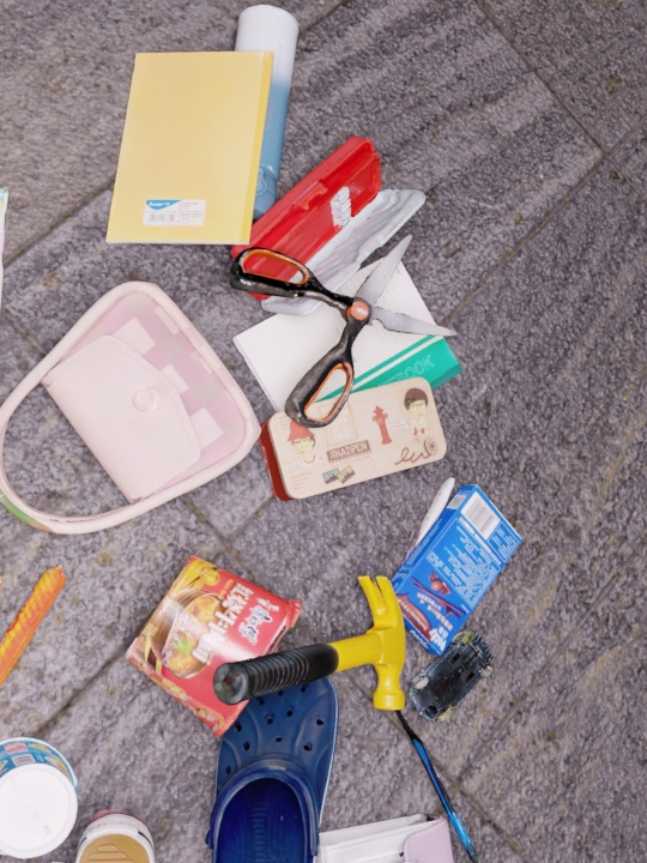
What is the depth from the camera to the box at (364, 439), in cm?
107.6
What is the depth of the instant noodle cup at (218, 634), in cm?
97.0
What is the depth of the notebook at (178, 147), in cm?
107.1
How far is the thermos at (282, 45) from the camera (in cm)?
111.3
